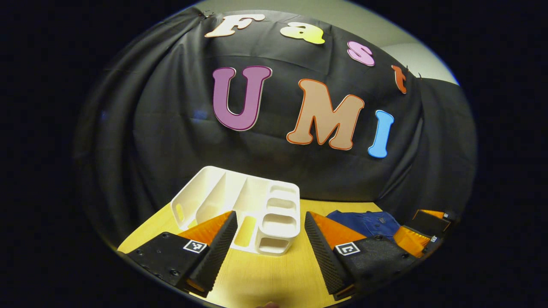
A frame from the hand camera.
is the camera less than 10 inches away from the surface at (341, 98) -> No
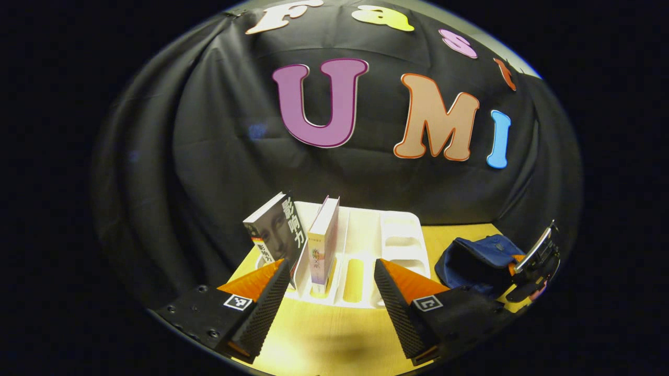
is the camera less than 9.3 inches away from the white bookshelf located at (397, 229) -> No
